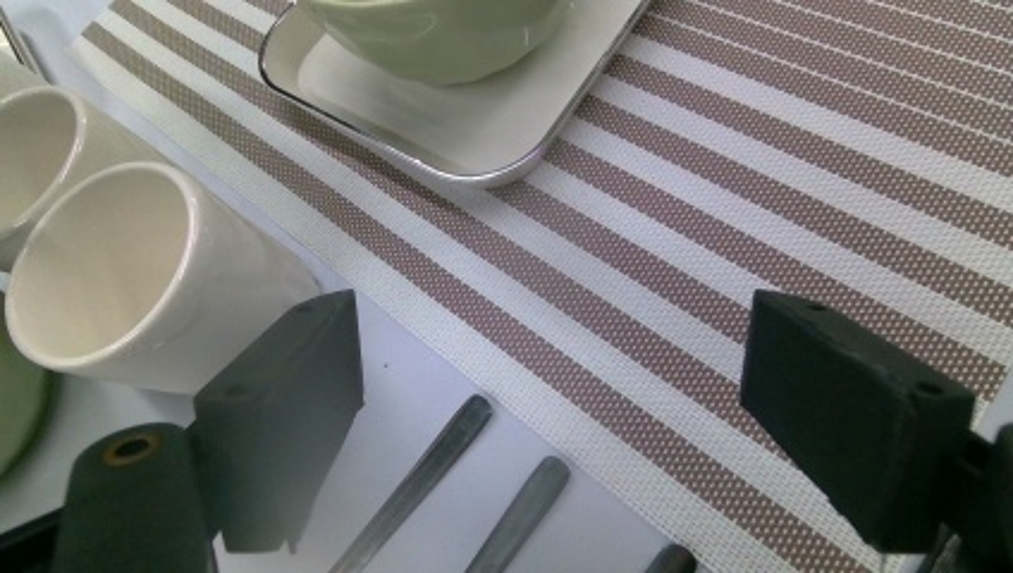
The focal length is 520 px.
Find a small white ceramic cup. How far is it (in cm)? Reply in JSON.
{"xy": [154, 280], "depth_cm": 17.3}
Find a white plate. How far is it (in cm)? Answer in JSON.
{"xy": [469, 134], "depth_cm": 20.8}
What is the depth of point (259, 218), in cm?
22.2
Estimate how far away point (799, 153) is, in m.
0.178
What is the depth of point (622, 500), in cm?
15.3
